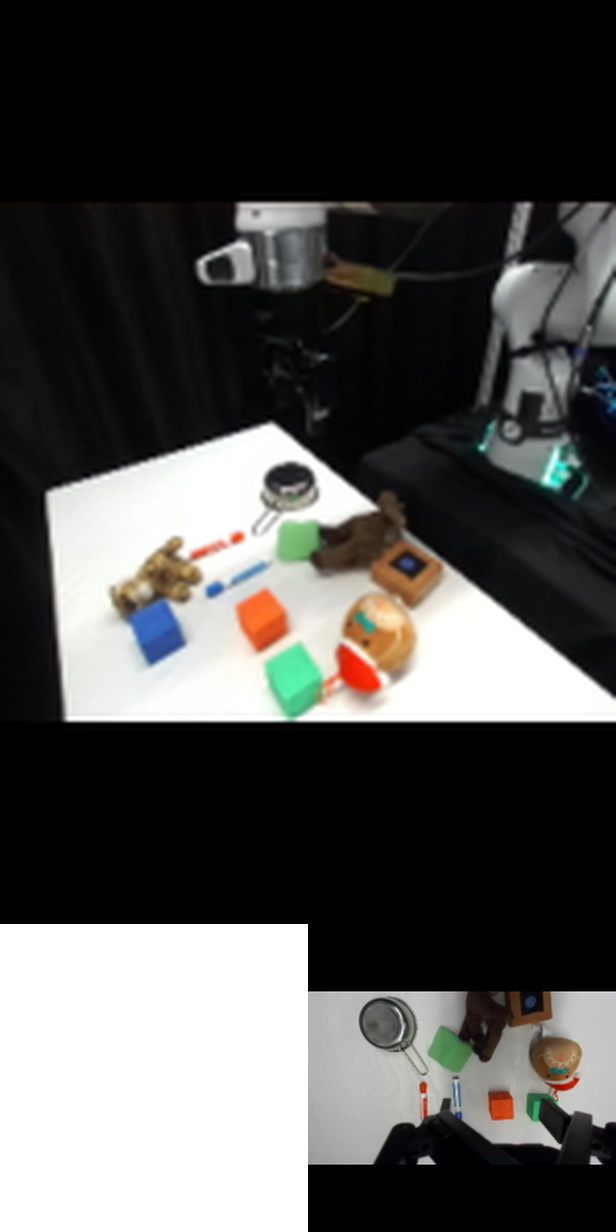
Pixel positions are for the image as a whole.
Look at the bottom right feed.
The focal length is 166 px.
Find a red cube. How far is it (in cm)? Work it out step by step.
Position in the image: (501, 1104)
Edges: (501, 1091), (501, 1120)
Span in the image = 1120 - 1091 = 29 px
True span ≈ 7.7 cm
Distance = focal length × true span / span in the image = 166 × 7.7 / 29 = 44.1 cm
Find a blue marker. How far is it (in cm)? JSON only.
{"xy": [457, 1096], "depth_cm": 45.4}
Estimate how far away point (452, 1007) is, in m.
0.41
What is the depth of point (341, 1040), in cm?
43.9
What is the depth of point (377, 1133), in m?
0.51
